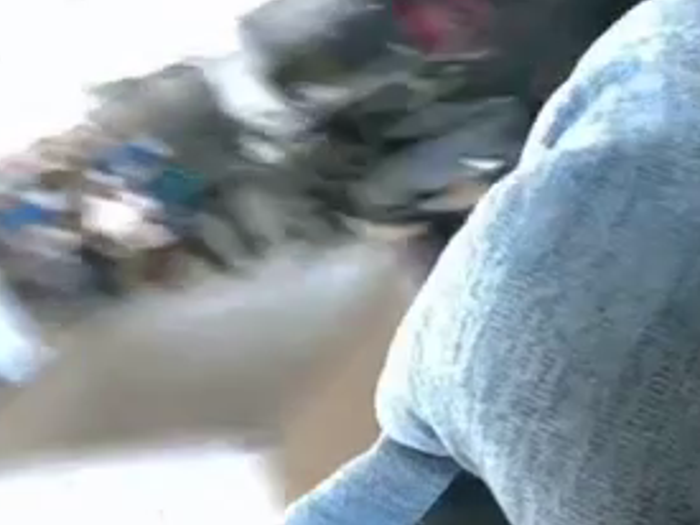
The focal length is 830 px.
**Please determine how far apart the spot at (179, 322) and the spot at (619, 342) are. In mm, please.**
646 millimetres

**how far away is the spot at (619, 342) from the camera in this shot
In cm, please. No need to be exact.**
7 centimetres

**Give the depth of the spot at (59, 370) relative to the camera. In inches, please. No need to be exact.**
27 inches

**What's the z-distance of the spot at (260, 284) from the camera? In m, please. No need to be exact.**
0.66 metres

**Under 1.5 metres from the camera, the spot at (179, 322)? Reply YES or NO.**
YES

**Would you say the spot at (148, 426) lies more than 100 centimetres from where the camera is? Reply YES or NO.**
NO

